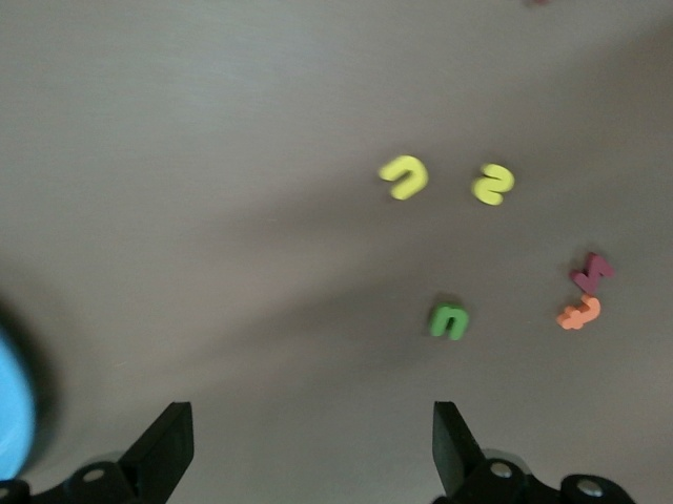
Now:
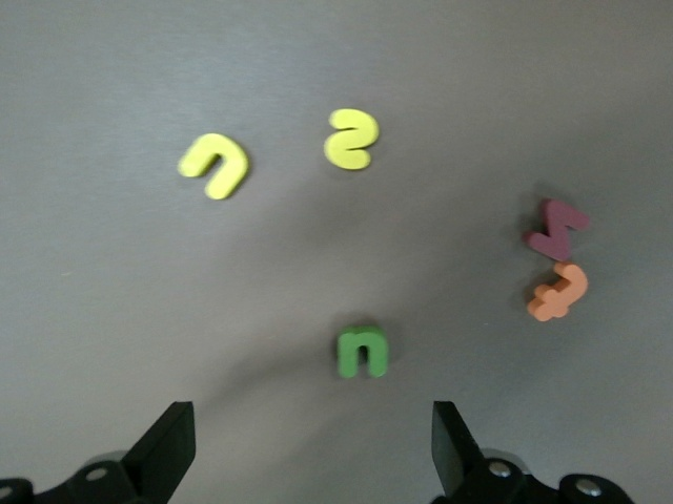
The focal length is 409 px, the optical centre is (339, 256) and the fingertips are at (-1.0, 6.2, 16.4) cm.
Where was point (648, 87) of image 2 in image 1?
out of view
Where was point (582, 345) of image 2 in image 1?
[581, 350]
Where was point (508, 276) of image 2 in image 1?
[552, 295]
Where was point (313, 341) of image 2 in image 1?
[419, 306]
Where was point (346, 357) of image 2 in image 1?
[439, 322]
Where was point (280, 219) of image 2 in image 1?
[429, 222]
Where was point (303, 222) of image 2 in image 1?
[443, 228]
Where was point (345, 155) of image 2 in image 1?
[486, 194]
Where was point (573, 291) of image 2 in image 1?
[589, 314]
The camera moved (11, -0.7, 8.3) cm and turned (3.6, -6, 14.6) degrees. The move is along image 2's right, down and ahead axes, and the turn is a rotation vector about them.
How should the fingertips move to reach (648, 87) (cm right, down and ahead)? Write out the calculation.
In image 1: out of view, so can't triangulate
Depth ≈ 18.1 cm
Right of the camera ≈ 13.8 cm
Down from the camera ≈ -7.6 cm
From the fingertips = (right, down, depth) − fingertips = (13.8, -7.6, 18.1) − (-1.0, 6.2, 16.4) = (14.8, -13.8, 1.7) cm
If I closed now, would that point be between the fingertips? no
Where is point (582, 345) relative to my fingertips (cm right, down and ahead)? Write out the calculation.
In image 1: (581, 350)
Lens distortion: small
Corrected for the turn = (581, 350) rotated by (-3.6, 6, -14.6) degrees = (667, 309)
Disparity in x = 667 − 582 = 85 px
Pixels from centre = 667 − 339 = 328 px
Depth = (focal length × move right − pixels from centre × move ahead) ÷ disparity = (409 × 11 − 328 × 8.3) ÷ 85 = (4499 − 2722.4) ÷ 85 = 1776.6 ÷ 85 = 20.9 cm
Right of the camera = (x − centre x) × depth ÷ focal length = (582 − 339) × 20.9 ÷ 409 = 12.4 cm
Down from the camera = (y − centre y) × depth ÷ focal length = (345 − 256) × 20.9 ÷ 409 = 4.5 cm
From the fingertips = (right, down, depth) − fingertips = (12.4, 4.5, 20.9) − (-1.0, 6.2, 16.4) = (13.4, -1.7, 4.5) cm
If I closed now, would that point be between the fingertips? no
